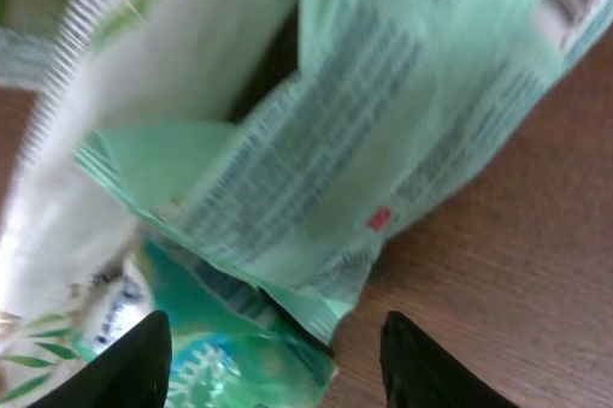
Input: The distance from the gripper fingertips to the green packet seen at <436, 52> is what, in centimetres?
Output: ~7.1 centimetres
